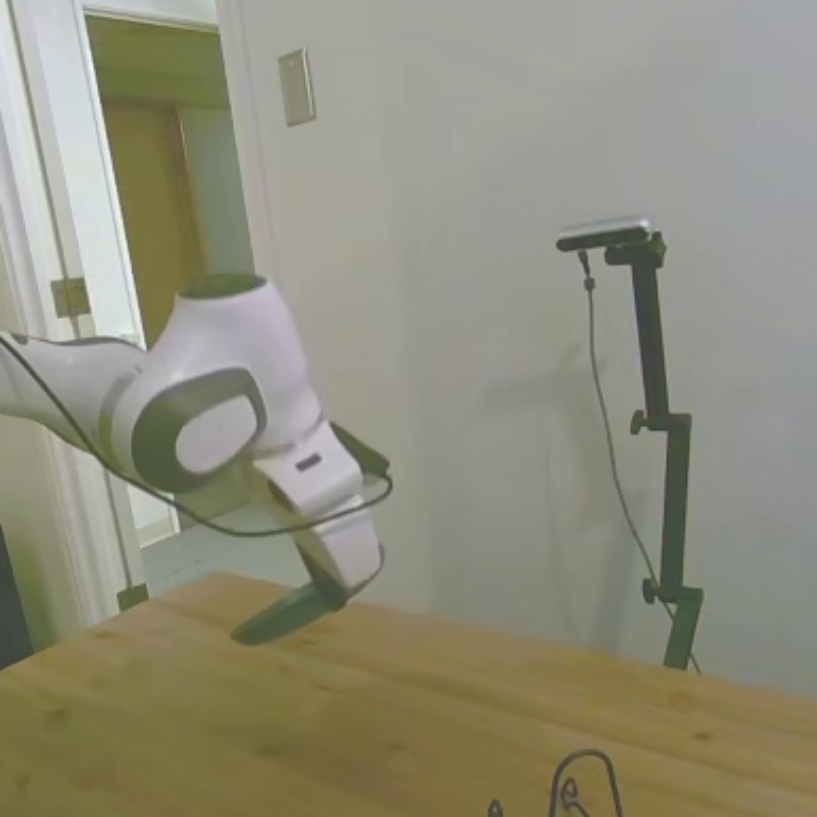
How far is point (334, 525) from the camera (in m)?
0.66
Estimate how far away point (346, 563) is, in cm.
67.2
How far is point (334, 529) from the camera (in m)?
0.66
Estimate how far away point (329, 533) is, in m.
0.66
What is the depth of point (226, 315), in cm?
60.0
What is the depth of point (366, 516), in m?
0.67
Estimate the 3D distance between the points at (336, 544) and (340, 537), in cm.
0.6
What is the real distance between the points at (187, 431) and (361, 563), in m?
0.19
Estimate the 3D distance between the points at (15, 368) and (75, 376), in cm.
4.7
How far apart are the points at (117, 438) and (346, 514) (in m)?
0.19
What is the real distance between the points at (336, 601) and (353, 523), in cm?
16.8
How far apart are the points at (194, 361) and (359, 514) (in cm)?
18.0
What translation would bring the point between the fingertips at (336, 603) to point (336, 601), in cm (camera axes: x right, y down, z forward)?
0.0, -0.4, -1.4
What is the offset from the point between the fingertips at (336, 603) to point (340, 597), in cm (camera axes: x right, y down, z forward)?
0.4, -0.8, -1.4
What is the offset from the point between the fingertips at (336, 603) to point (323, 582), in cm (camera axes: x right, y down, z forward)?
-1.2, -2.6, -4.2
